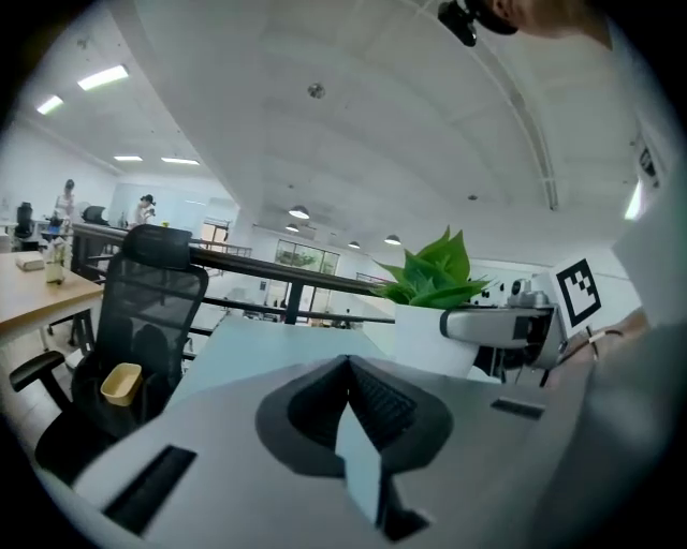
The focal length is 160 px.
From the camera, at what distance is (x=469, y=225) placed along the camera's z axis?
3.734m

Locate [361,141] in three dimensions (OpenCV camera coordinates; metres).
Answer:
(0.379, -2.668, 2.645)

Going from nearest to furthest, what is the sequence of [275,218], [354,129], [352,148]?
[354,129] → [352,148] → [275,218]

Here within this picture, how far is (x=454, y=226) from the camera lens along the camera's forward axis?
4.182 metres

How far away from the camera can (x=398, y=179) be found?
11.787 feet

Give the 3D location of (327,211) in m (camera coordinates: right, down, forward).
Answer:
(-0.553, -2.561, 6.165)

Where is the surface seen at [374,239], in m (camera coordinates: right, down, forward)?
(1.525, -1.743, 7.525)

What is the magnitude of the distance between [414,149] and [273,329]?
365.7 centimetres

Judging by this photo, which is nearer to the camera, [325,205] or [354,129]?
[354,129]

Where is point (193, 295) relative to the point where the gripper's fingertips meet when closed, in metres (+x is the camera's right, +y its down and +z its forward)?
(-0.554, 0.017, 0.366)

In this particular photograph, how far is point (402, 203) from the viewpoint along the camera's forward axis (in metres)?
4.614

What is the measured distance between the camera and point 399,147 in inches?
100.85

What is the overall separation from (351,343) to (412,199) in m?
4.858

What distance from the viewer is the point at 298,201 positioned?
5632mm

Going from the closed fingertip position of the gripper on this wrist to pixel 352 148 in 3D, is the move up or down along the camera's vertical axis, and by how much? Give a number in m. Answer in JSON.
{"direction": "up", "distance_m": 2.758}

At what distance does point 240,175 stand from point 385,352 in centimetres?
422.7

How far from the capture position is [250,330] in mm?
567

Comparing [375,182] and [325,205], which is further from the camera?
[325,205]

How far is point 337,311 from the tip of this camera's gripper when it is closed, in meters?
8.769

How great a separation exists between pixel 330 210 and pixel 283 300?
496.0 centimetres

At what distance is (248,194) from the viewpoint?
3981 mm

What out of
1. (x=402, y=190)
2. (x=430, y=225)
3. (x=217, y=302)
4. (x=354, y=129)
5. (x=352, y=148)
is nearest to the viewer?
(x=217, y=302)

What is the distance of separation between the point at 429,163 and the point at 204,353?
4.133 m

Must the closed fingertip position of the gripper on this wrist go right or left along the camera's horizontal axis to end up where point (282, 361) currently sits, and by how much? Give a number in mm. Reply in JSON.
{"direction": "left", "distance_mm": 187}

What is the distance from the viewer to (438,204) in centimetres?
406.2

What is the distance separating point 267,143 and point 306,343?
14.426 ft

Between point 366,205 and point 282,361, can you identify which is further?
point 366,205
